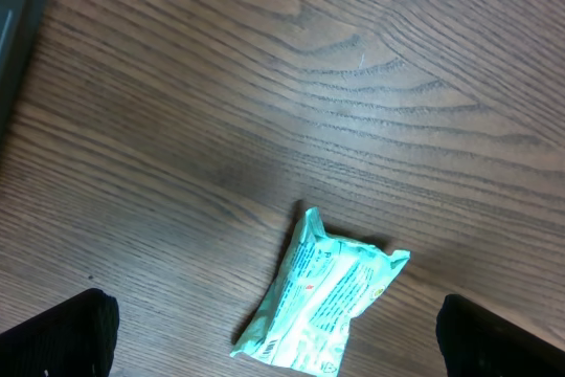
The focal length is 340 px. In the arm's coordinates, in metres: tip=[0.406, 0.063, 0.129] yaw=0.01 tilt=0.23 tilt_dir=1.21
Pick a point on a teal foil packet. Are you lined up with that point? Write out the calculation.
Teal foil packet: at (337, 272)
Where the gripper would land: (255, 191)
Error right in the image ≈ 0.050 m
Error up in the image ≈ -0.045 m
Image right, in the arm's axes = (cos(yaw), sin(yaw)) = (cos(0.01), sin(0.01)) = (1.000, 0.010)
Image up, in the arm's axes = (-sin(yaw), cos(yaw)) = (-0.010, 1.000)
Move = error right * image right + error up * image up = 0.050 * (1.000, 0.010) + (-0.045) * (-0.010, 1.000) = (0.050, -0.044) m
Target = tip + move = (0.406, 0.063) + (0.050, -0.044) = (0.456, 0.019) m
Length of the move = sqrt(0.050^2 + (-0.044)^2) = 0.067 m
Lined up (within 0.02 m)? 0.067 >= 0.02, so no
